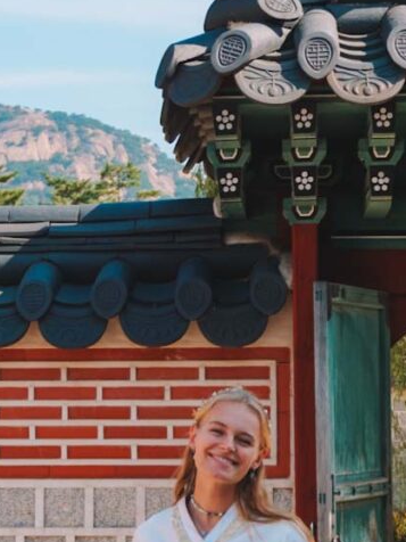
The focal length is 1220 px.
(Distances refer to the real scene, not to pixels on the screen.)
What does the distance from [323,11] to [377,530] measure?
2008 millimetres

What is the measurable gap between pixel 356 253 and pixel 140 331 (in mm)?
940

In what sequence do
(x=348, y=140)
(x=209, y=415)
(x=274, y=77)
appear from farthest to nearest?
(x=348, y=140), (x=274, y=77), (x=209, y=415)

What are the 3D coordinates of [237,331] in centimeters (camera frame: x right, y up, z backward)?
(13, -23, -460)

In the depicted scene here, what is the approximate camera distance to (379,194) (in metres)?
4.39

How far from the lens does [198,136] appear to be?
4.50 m

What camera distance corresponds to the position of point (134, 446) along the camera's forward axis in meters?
4.73

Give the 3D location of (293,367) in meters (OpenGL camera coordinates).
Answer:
(0.34, -0.35, -4.51)

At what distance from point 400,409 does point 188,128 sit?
13757mm

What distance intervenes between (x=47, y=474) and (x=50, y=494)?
0.08 metres

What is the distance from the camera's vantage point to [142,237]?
16.2 ft

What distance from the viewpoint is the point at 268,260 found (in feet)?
15.6

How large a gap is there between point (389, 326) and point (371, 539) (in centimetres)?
85

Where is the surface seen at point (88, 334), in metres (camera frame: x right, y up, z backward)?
(-0.44, -0.24, -4.61)

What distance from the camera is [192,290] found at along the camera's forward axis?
14.9ft

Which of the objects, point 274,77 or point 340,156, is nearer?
point 274,77

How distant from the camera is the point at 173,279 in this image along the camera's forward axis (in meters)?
4.82

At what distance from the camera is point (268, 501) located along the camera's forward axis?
3079mm

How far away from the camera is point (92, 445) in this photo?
4741mm

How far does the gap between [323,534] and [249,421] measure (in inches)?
57.1

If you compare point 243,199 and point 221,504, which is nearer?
point 221,504

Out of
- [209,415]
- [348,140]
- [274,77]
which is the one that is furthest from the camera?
[348,140]

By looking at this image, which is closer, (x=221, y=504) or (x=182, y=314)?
(x=221, y=504)
